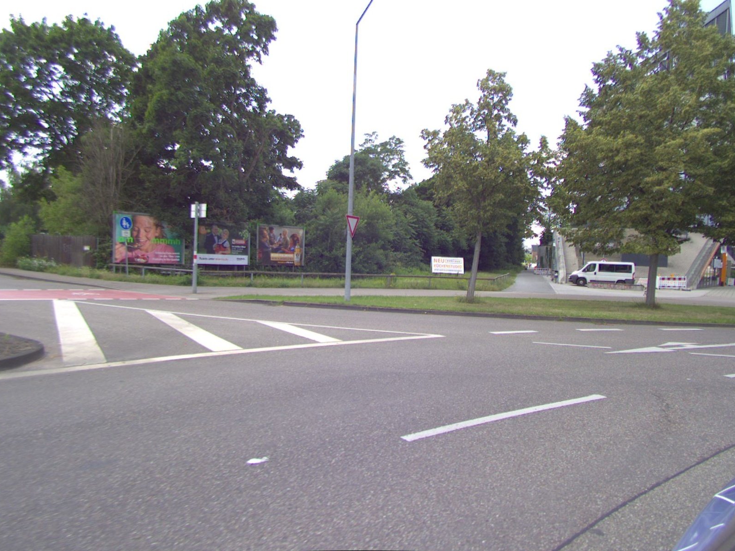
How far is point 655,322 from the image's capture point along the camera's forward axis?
14.1 metres

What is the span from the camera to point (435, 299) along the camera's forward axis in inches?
735

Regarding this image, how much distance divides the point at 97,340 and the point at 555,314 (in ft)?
40.4

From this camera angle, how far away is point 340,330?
9976 millimetres

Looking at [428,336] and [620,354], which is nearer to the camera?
[620,354]

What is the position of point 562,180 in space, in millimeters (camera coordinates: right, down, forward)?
(9033, -4246, 21177)

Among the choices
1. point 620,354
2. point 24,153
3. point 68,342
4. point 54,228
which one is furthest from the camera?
point 24,153

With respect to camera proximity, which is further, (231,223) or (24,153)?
(24,153)

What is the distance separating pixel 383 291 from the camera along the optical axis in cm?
2233

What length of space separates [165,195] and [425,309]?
56.9 ft

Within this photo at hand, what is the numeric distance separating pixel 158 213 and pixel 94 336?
18392 millimetres

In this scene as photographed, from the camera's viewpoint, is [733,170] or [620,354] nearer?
[620,354]

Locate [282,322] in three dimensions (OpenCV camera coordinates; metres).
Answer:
(-2.03, 1.08, 10.83)

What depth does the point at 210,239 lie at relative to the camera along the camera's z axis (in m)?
27.6

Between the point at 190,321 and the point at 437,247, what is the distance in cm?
4768

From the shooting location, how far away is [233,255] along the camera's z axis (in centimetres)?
2878

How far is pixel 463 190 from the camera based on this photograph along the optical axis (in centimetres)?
1686

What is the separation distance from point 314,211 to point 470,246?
35510 millimetres

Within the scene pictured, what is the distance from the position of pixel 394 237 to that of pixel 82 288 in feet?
93.7

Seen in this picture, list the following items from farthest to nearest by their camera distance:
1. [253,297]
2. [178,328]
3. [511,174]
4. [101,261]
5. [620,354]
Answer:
[101,261], [511,174], [253,297], [178,328], [620,354]

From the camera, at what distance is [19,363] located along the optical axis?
5867 mm

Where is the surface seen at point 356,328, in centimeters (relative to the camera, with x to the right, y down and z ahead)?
(-25, 116, 1044)

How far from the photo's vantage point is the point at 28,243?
1091 inches
